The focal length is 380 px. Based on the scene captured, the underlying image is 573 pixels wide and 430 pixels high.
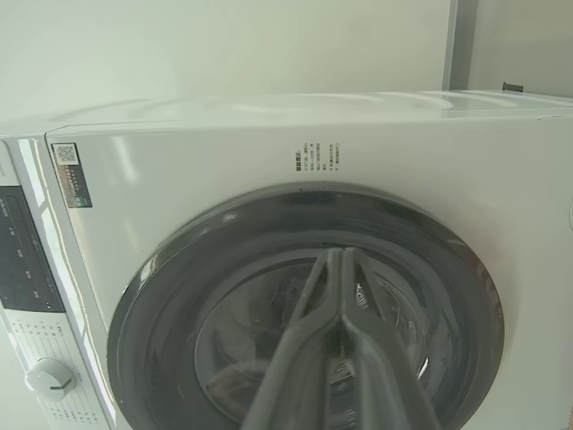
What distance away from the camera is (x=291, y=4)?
3.149ft

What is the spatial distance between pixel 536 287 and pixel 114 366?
53.6 cm

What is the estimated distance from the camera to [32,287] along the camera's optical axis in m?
0.524

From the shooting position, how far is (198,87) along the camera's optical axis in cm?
103.2

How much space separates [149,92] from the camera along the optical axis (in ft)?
3.424

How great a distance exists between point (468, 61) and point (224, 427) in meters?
1.028

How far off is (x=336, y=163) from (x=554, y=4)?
582mm

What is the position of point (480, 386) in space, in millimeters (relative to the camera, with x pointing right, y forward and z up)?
(265, 473, -237)

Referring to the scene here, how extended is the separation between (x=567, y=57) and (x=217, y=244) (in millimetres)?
660

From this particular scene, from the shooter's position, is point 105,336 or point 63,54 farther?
point 63,54

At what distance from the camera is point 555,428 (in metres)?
0.535

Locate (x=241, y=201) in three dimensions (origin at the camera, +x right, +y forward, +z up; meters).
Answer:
(-0.044, 0.417, 0.013)

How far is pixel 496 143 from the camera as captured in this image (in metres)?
0.401

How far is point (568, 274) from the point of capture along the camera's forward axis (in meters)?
0.443

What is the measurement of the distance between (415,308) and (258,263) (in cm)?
20.9

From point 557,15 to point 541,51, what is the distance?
68mm

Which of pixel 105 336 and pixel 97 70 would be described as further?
pixel 97 70

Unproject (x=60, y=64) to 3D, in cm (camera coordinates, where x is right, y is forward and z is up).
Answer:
(-52.1, 103.3, 34.9)

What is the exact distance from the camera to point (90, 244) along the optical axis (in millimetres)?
472

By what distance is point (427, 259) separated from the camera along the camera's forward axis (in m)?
0.425
